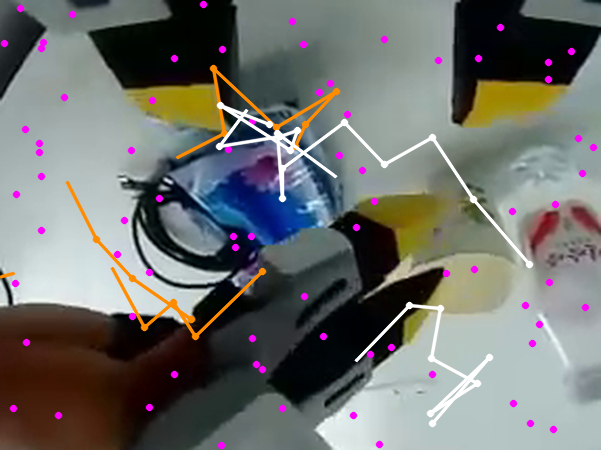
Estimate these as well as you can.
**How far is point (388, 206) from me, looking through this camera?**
Roughly 19.4 cm.

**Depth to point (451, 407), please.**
Its depth is about 61.5 cm.

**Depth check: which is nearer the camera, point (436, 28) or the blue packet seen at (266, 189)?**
Point (436, 28), it seems.

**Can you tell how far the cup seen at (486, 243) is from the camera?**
Its depth is about 24.7 cm.

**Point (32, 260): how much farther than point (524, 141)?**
19.4 cm more distance.

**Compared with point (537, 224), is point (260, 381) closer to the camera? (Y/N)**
Y

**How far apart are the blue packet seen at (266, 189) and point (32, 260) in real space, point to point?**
My estimate is 34.8 cm.

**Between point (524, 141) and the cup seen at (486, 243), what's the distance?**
Straight line: 8.3 cm.

